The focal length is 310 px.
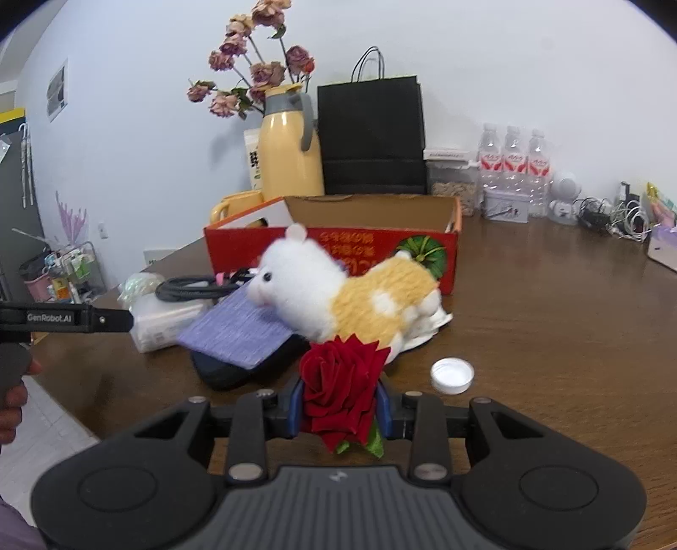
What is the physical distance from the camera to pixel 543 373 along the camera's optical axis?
0.674 feet

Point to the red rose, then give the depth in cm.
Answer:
(339, 381), 11.7 cm

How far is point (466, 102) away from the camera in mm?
620

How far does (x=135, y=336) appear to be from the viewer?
0.837 feet

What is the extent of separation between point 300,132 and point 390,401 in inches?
24.41

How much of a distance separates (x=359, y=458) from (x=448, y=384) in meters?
0.08

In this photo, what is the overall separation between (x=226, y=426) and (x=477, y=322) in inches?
9.90

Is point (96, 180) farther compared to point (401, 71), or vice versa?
point (96, 180)

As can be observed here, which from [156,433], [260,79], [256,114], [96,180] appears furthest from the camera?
[96,180]

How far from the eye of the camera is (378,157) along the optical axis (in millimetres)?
669

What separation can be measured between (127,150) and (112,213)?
1.207ft

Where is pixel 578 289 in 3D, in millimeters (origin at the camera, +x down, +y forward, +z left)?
(-21, 318, -305)

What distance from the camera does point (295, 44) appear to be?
66.3 centimetres

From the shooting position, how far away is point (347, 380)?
118mm

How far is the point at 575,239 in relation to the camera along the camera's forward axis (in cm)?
50.0

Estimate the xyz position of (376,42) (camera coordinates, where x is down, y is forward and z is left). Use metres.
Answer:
(-0.691, 0.605, -0.096)

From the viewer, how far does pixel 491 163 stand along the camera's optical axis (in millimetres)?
633
